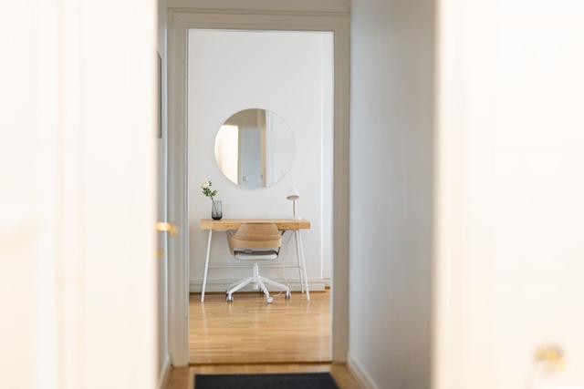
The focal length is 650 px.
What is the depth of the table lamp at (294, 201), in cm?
646.9
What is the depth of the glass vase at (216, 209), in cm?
644.7
